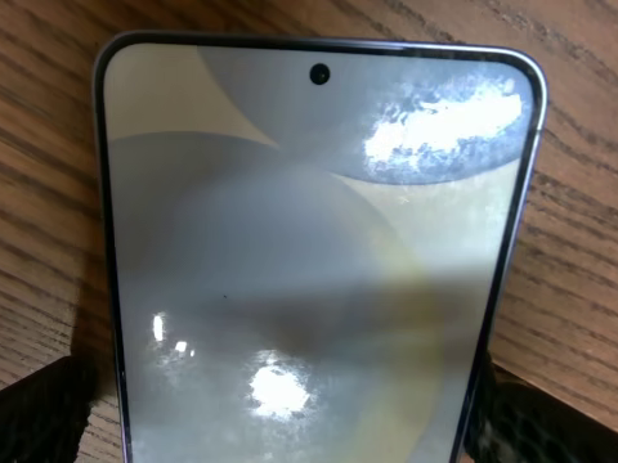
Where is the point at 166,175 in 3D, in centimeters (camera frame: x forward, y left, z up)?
(7.6, 2.7, 1.0)

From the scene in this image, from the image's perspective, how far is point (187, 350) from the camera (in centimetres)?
8.8

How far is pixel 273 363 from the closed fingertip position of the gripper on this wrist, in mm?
8

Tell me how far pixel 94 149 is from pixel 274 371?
59 mm

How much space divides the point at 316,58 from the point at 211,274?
4.5 cm

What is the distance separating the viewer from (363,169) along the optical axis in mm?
78

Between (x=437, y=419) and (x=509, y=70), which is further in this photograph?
(x=437, y=419)

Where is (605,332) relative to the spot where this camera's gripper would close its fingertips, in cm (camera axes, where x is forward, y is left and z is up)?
(0.4, -7.5, 1.1)

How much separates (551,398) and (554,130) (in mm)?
50

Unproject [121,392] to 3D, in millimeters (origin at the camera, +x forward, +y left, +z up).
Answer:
(92, 43, -37)

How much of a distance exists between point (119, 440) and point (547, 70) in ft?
0.411

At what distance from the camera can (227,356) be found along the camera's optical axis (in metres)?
0.089

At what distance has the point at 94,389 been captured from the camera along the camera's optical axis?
3.78 inches

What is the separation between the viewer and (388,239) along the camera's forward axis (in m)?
0.082

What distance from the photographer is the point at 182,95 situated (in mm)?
73

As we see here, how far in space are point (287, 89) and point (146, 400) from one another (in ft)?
0.243

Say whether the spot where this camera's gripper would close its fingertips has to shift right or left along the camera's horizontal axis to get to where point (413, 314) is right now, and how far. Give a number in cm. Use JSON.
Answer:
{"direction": "right", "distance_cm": 2.9}

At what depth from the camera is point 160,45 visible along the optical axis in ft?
0.231

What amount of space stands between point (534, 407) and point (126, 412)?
84 millimetres

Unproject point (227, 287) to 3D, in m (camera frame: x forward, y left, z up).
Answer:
(0.084, 0.017, -0.011)

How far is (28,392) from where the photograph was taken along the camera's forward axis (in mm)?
71

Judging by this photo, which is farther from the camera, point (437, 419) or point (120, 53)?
point (437, 419)

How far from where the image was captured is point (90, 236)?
0.276ft
